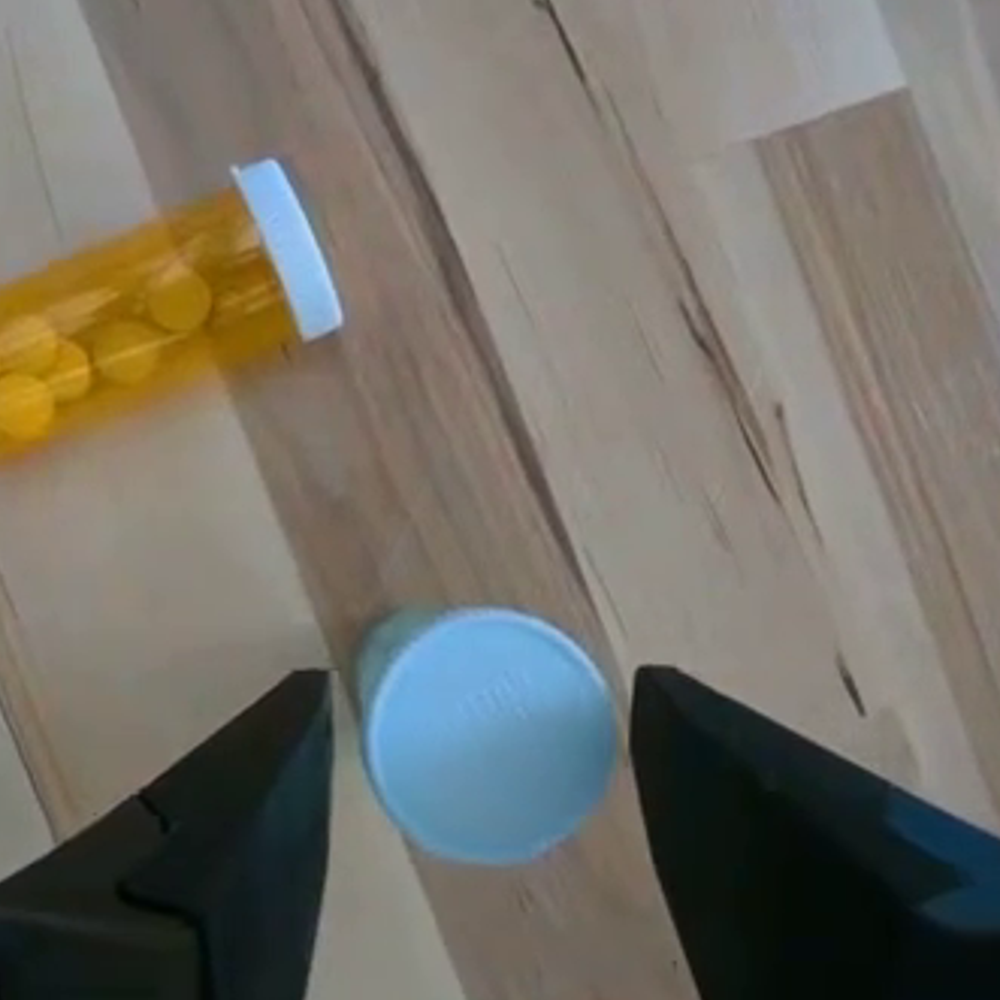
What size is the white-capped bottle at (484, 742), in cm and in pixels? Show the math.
Actual size ≈ 2.6 cm
Endpoints: (484, 608), (484, 862)
Size in pixels = 862 - 608 = 254 px
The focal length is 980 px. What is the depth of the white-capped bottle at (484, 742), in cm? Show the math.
Distance from the camera = focal length · actual size / size in pixels = 980 · 2.6 / 254 = 10.0 cm
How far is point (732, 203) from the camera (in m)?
0.17
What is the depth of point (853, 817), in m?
0.07
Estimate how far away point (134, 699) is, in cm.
15.8
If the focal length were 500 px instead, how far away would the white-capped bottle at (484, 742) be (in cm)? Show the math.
Distance from the camera = focal length · actual size / size in pixels = 500 · 2.6 / 254 = 5.1 cm
